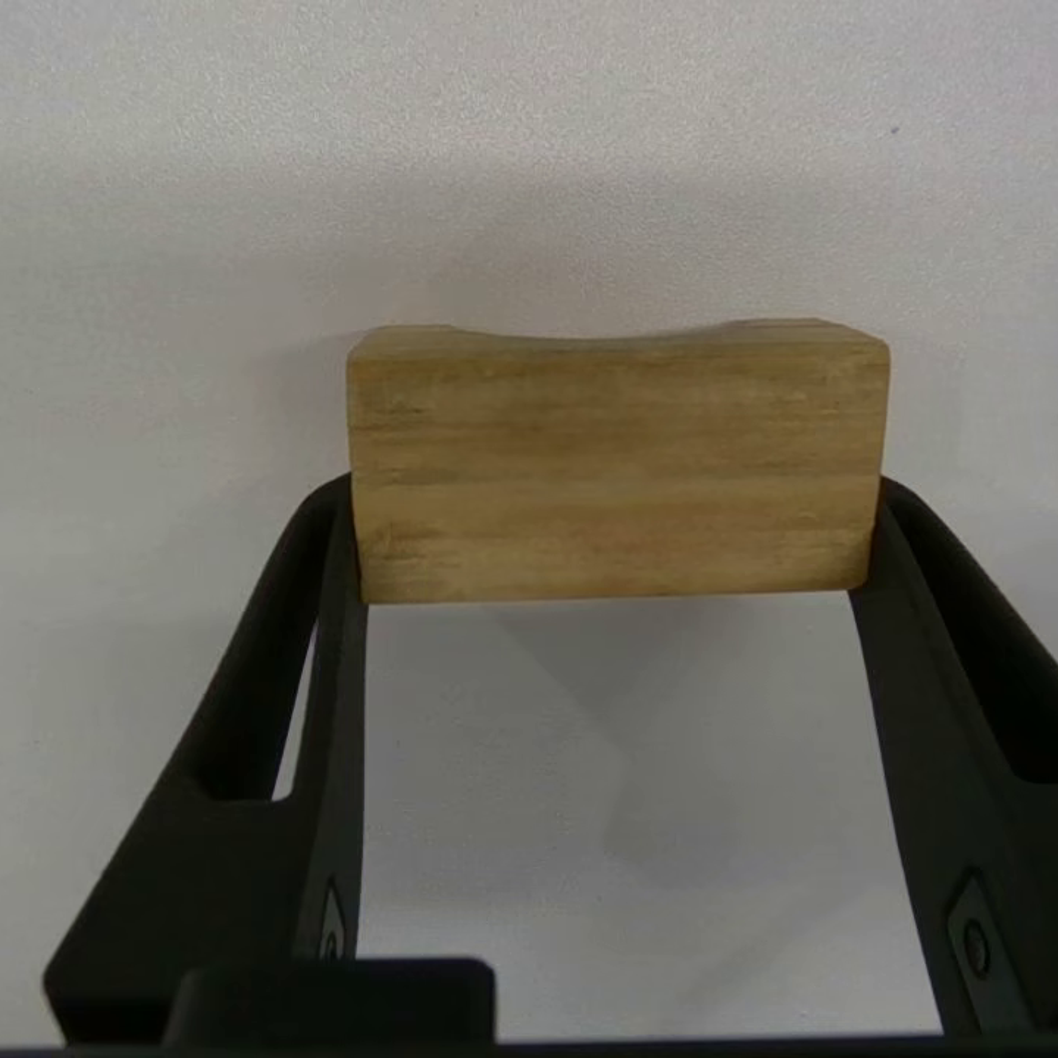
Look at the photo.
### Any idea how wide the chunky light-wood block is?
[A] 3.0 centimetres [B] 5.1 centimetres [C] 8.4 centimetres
[A]

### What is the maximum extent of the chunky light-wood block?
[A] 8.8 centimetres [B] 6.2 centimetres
[B]

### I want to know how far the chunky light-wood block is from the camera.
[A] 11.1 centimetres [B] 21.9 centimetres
[A]

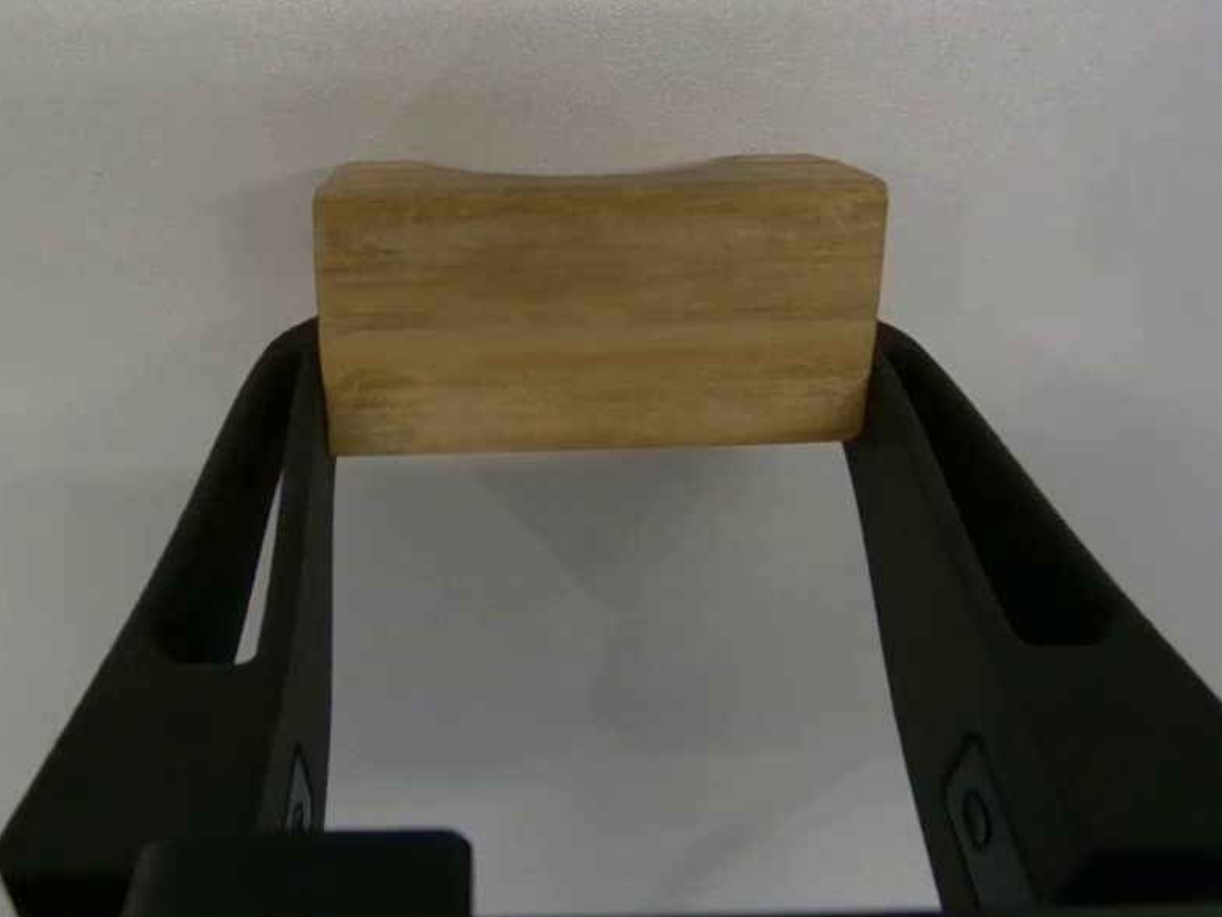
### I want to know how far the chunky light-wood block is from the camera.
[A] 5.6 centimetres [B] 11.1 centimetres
[B]

